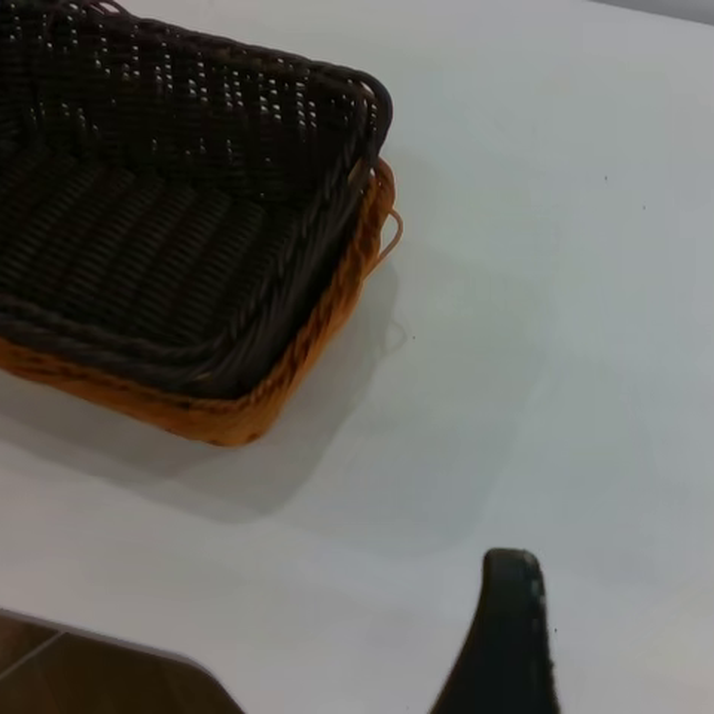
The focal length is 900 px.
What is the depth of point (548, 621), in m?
0.478
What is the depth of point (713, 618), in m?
0.482
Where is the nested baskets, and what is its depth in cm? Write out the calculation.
Location: (146, 240)
Edge pixels: (94, 402), (200, 33)
Apparent size = √((200 - 94)² + (402 - 33)²) = 384 px
Actual size ≈ 21.0 cm
Distance = focal length · actual size / apparent size = 900 · 21.0 / 384 = 49.2 cm
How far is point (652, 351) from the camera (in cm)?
57.0
